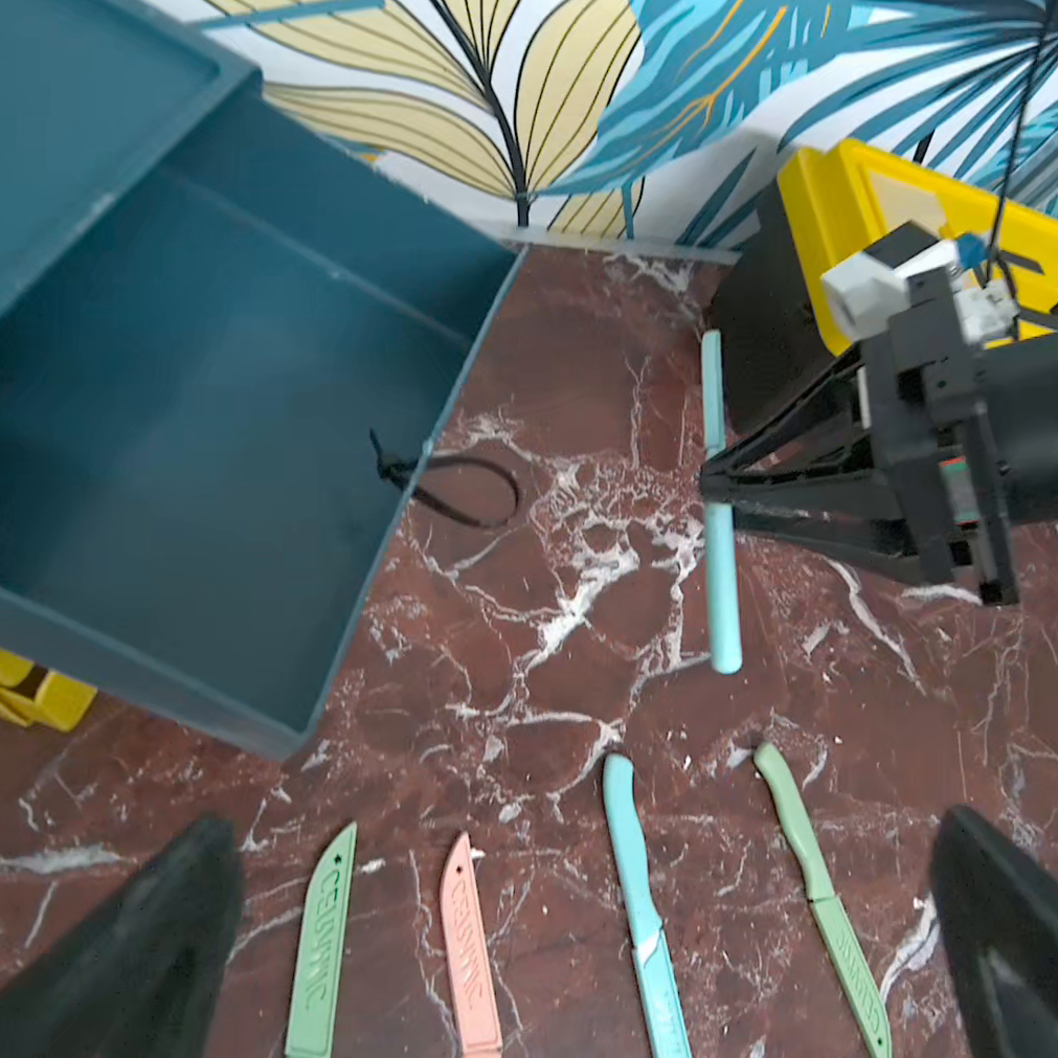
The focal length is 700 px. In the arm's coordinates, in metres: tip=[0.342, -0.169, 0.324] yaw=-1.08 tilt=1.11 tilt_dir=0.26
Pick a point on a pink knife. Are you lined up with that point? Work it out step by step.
Pink knife: pixel (476, 1015)
Where the gripper would land if it went straight down: (304, 910)
Gap right in the picture ~ 0.085 m
Gap up in the picture ~ -0.038 m
Picture right, in the arm's axes = (cos(yaw), sin(yaw)) = (cos(-1.08), sin(-1.08)) = (0.471, -0.882)
Picture up, in the arm's axes = (-sin(yaw), cos(yaw)) = (0.882, 0.471)
Move = gap right * picture right + gap up * picture up = 0.085 * (0.471, -0.882) + (-0.038) * (0.882, 0.471) = (0.007, -0.093) m
Target = tip + move = (0.342, -0.169) + (0.007, -0.093) = (0.349, -0.262) m
Distance to move = sqrt(0.007**2 + (-0.093)**2) = 0.093 m
Lined up (within 0.02 m)? 0.093 >= 0.02, so no
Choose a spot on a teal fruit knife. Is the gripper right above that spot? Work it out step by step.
Teal fruit knife: pixel (630, 850)
Where the gripper would land if it went straight down: (304, 910)
Gap right in the picture ~ 0.166 m
Gap up in the picture ~ 0.029 m
Picture right, in the arm's axes = (cos(yaw), sin(yaw)) = (cos(-1.08), sin(-1.08)) = (0.471, -0.882)
Picture up, in the arm's axes = (-sin(yaw), cos(yaw)) = (0.882, 0.471)
Move = gap right * picture right + gap up * picture up = 0.166 * (0.471, -0.882) + 0.029 * (0.882, 0.471) = (0.104, -0.133) m
Target = tip + move = (0.342, -0.169) + (0.104, -0.133) = (0.446, -0.302) m
Distance to move = sqrt(0.104**2 + (-0.133)**2) = 0.169 m
Lined up (within 0.02 m)? 0.169 >= 0.02, so no
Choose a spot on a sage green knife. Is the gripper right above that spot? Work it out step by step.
Sage green knife: pixel (769, 763)
Where the gripper would land if it went straight down: (304, 910)
Gap right in the picture ~ 0.267 m
Gap up in the picture ~ 0.079 m
Picture right, in the arm's axes = (cos(yaw), sin(yaw)) = (cos(-1.08), sin(-1.08)) = (0.471, -0.882)
Picture up, in the arm's axes = (-sin(yaw), cos(yaw)) = (0.882, 0.471)
Move = gap right * picture right + gap up * picture up = 0.267 * (0.471, -0.882) + 0.079 * (0.882, 0.471) = (0.195, -0.198) m
Target = tip + move = (0.342, -0.169) + (0.195, -0.198) = (0.537, -0.367) m
Distance to move = sqrt(0.195**2 + (-0.198)**2) = 0.278 m
Lined up (within 0.02 m)? 0.278 >= 0.02, so no
